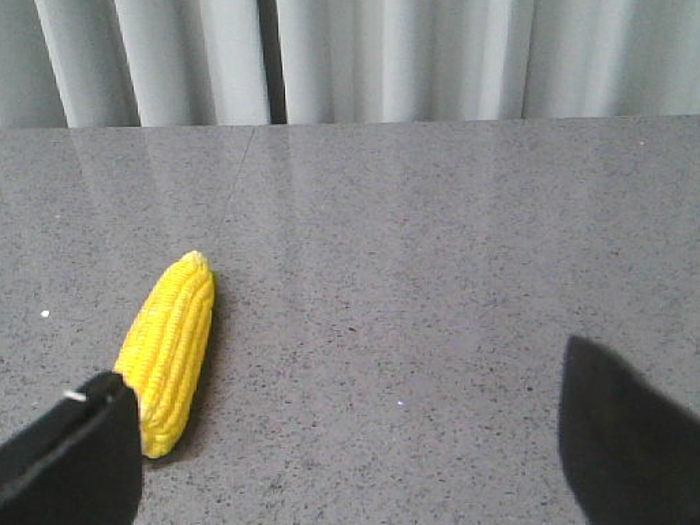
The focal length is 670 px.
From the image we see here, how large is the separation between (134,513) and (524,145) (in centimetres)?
66.3

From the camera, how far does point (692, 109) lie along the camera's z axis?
78.9cm

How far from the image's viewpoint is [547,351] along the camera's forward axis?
461mm

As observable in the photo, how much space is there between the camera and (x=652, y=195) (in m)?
0.622

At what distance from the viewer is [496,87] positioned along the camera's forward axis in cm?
76.3

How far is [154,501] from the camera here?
373mm

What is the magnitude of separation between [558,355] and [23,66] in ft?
2.202

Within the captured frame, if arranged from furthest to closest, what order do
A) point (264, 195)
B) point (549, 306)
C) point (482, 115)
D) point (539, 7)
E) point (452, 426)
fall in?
point (482, 115), point (539, 7), point (264, 195), point (549, 306), point (452, 426)

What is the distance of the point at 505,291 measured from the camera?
514 mm

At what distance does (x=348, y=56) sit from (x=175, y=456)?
1.689 ft

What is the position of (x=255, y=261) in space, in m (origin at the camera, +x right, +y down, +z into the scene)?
(-0.078, -0.001, 0.556)

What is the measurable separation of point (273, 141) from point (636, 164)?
380mm

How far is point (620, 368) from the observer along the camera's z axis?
109 mm

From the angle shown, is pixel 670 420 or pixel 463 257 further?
pixel 463 257

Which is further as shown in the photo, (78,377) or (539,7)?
(539,7)

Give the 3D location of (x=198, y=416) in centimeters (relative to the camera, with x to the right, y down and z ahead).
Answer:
(-9.4, 9.5, 42.1)

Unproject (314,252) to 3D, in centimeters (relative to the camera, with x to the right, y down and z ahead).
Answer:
(-3.0, -0.8, 56.3)

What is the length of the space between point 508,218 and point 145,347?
0.339 metres

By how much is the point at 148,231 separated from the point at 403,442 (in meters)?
0.319

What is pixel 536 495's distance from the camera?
0.370 metres

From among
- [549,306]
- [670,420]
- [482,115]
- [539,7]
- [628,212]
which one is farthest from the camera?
[482,115]

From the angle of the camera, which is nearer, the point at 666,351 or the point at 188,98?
the point at 666,351

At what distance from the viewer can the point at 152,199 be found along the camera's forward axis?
25.38 inches
